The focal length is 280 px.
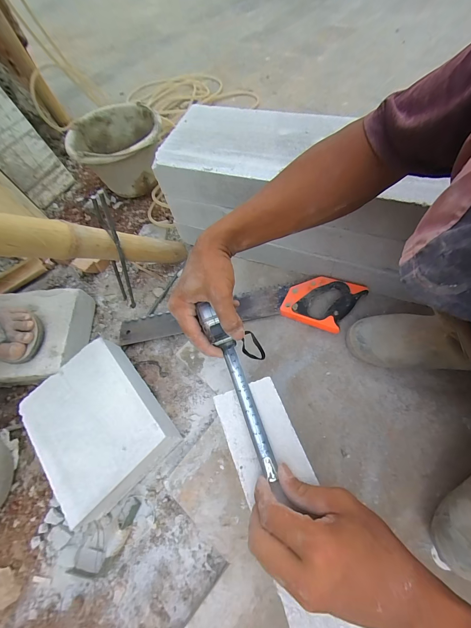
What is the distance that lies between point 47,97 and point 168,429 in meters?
1.242

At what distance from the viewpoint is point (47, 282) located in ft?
2.509

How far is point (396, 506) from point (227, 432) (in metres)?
0.315

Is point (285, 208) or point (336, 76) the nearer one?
point (285, 208)

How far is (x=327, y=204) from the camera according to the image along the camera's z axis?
0.323 m

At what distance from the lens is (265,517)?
23.1 cm

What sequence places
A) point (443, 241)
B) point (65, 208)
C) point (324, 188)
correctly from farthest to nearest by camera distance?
point (65, 208), point (324, 188), point (443, 241)

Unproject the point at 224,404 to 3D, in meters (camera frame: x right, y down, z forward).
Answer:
(-0.013, 0.107, 0.328)

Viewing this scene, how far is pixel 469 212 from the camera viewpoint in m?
0.176

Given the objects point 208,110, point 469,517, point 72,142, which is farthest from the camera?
point 72,142

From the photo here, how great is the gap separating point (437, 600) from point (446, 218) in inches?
10.60

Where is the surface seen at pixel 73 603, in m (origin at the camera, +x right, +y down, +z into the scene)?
(-0.265, 0.473, 0.452)

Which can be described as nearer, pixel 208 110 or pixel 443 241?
pixel 443 241

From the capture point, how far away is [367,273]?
0.540 metres

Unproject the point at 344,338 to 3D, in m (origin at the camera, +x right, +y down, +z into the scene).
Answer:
(0.215, 0.048, 0.547)

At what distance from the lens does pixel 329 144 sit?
0.306m

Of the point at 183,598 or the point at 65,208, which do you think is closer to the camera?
the point at 183,598

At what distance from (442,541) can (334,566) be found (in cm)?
27.9

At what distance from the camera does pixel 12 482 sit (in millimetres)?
550

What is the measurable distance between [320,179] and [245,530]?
50.0cm

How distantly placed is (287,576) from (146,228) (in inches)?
31.57

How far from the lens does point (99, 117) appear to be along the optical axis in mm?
848

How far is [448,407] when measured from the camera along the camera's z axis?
47.0cm
